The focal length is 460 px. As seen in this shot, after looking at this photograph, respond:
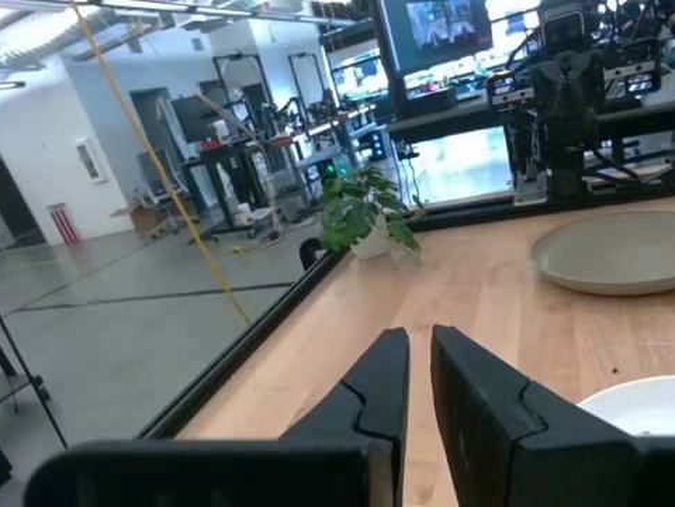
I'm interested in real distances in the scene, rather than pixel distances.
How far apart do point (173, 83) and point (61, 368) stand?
10.488 feet

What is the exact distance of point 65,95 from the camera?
487.5 cm

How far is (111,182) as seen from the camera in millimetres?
5114

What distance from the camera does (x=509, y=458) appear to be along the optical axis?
0.190 ft

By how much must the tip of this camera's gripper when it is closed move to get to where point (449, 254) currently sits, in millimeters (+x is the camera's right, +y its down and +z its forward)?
(143, -19, 539)

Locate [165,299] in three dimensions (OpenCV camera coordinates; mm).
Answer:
(-1206, 323, 3294)

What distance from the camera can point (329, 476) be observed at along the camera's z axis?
3.5cm

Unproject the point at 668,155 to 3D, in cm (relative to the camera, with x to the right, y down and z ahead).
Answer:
(53.8, -15.9, 69.7)

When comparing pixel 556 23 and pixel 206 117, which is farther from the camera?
pixel 206 117

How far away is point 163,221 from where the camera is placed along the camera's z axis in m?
4.965

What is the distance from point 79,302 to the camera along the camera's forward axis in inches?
148.80

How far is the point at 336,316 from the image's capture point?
579 mm

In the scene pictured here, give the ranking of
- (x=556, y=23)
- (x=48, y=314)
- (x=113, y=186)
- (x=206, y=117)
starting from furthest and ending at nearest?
(x=113, y=186) > (x=206, y=117) > (x=48, y=314) > (x=556, y=23)

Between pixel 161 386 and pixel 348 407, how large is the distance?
230.5 centimetres

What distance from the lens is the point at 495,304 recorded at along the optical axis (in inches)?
19.02

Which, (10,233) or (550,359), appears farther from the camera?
(10,233)

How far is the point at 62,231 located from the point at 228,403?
220.30 inches

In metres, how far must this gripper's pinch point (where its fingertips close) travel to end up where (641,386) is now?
0.267

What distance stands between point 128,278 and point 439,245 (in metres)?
3.893

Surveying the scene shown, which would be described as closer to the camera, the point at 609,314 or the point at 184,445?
the point at 184,445

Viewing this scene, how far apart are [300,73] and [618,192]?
14.453ft

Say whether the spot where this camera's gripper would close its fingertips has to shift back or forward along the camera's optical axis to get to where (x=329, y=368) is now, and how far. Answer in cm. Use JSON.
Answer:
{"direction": "forward", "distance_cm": 36.3}

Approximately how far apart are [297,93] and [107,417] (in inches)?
139.46

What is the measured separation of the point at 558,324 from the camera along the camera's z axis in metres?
0.416

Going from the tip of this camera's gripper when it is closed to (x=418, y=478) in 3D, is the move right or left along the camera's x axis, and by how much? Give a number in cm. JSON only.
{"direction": "right", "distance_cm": 3.7}

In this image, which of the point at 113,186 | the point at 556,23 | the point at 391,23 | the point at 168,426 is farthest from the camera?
the point at 113,186

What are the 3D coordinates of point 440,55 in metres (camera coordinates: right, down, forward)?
(0.257, -0.490, 1.114)
